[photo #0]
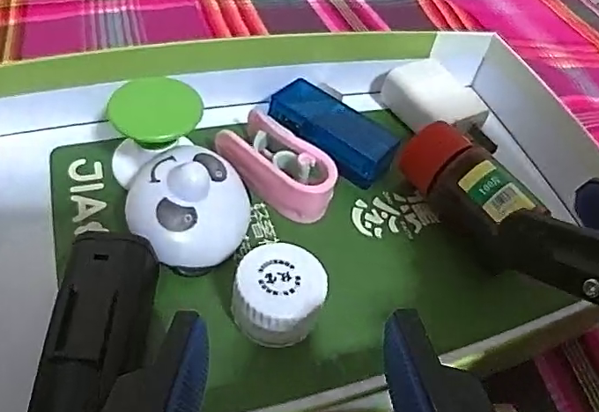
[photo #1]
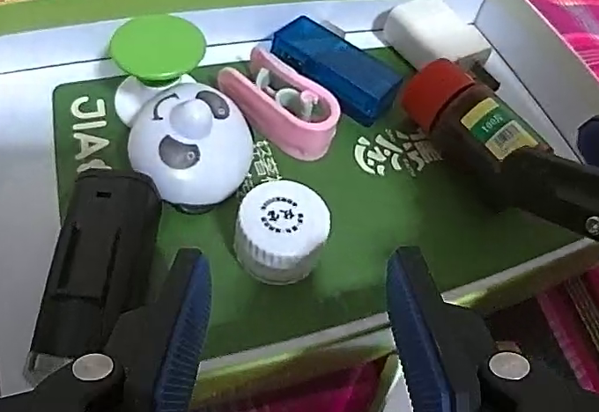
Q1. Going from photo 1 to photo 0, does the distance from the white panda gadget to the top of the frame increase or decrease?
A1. increase

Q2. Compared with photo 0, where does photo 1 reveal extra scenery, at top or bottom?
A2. bottom

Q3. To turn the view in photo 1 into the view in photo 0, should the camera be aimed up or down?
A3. up

